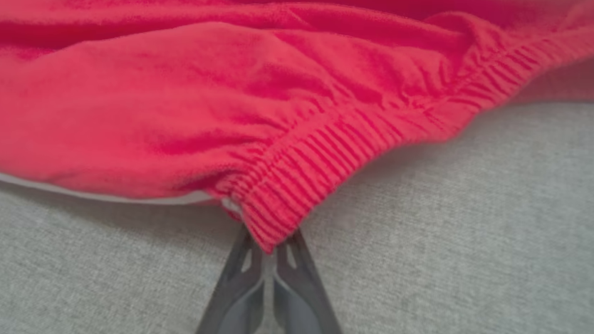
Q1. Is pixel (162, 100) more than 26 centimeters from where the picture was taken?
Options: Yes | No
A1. No

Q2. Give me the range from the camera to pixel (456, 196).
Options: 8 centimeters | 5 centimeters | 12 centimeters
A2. 12 centimeters

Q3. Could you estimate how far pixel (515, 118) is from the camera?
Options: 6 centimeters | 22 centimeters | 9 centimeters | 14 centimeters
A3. 14 centimeters

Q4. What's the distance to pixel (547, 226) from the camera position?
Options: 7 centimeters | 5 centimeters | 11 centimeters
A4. 11 centimeters

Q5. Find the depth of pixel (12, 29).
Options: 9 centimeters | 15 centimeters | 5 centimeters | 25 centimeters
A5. 15 centimeters

